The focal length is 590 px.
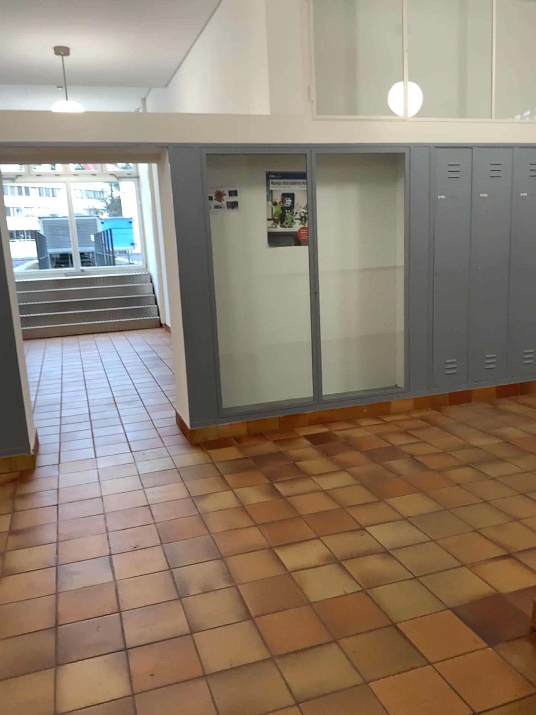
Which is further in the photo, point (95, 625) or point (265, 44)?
point (265, 44)

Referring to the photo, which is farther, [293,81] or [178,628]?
[293,81]

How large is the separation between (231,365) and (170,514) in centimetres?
181

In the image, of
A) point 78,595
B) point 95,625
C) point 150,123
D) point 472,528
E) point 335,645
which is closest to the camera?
point 335,645

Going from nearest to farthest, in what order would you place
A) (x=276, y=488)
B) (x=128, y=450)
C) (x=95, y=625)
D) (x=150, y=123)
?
(x=95, y=625), (x=276, y=488), (x=150, y=123), (x=128, y=450)

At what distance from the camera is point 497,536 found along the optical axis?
2920 mm

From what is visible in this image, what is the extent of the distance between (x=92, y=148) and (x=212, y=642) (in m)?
3.20

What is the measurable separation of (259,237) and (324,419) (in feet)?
5.17

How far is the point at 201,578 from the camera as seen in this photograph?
268 cm

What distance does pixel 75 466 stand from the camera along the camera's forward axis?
162 inches

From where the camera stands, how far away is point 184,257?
4.32m

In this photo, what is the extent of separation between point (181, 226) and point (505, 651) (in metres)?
3.26

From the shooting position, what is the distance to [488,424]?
4.55 m

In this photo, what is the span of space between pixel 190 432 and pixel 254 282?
1.34m

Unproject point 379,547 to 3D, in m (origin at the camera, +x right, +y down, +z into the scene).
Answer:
(0.55, 0.96, 2.87)

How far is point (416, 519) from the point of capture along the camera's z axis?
3.13m

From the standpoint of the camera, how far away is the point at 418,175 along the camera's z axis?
4.91 m

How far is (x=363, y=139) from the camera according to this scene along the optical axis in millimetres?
4570

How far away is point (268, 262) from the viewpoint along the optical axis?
16.1 feet

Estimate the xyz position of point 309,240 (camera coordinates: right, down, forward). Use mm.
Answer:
(332, -843, 4574)

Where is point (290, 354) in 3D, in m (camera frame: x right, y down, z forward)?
(0.20, 0.04, 4.97)

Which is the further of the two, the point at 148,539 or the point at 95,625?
the point at 148,539

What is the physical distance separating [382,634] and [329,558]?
57 cm
